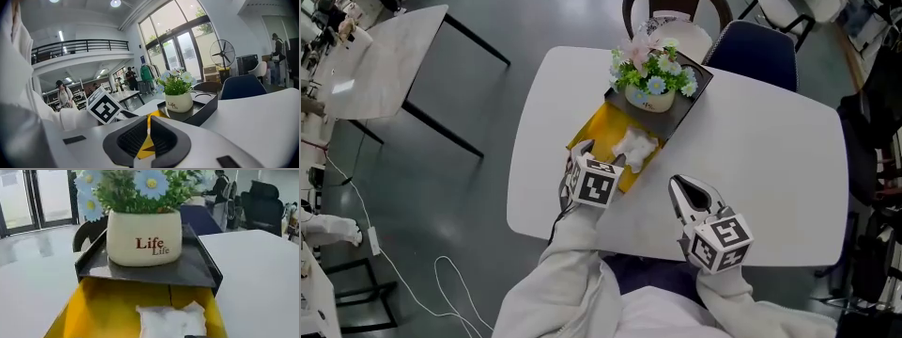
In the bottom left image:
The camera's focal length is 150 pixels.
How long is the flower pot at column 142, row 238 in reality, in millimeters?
112 mm
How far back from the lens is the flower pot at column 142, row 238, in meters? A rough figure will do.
0.20 m
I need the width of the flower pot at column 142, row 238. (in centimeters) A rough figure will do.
7 cm
